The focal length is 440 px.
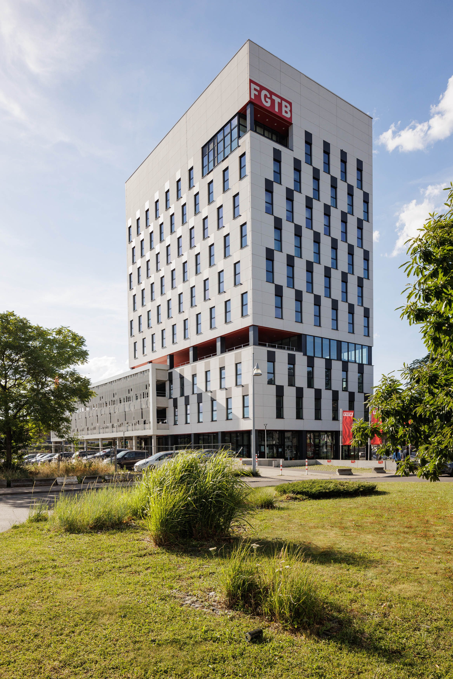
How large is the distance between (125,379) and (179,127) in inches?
1417

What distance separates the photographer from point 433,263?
7.80 metres

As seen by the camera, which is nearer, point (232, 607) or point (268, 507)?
point (232, 607)

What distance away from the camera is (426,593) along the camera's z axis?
6.50 metres

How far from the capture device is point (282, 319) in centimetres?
4541

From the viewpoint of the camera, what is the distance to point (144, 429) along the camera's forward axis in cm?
5900

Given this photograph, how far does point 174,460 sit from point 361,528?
5088 millimetres

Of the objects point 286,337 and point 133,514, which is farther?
point 286,337

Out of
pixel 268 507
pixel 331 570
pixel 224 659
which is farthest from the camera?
pixel 268 507

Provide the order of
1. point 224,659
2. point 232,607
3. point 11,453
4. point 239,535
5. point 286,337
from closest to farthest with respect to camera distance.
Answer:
point 224,659, point 232,607, point 239,535, point 11,453, point 286,337

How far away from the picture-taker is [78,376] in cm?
2944

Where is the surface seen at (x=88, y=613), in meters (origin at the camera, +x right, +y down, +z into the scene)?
(-1.75, 3.49, 5.57)

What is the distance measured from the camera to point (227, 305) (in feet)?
154

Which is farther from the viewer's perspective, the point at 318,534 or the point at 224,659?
the point at 318,534

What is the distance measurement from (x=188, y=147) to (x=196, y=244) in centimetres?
1306

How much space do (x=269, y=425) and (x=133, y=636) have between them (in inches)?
1516

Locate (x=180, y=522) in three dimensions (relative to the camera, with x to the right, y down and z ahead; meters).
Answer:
(-0.95, 3.76, 8.98)

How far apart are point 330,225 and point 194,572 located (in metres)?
49.5

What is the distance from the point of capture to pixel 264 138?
44750 mm

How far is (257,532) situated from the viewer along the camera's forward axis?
1016 cm

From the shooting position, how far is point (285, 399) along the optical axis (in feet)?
146

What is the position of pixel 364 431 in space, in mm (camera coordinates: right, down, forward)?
(2958, 1989, 9422)

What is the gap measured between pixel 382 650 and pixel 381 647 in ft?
0.20
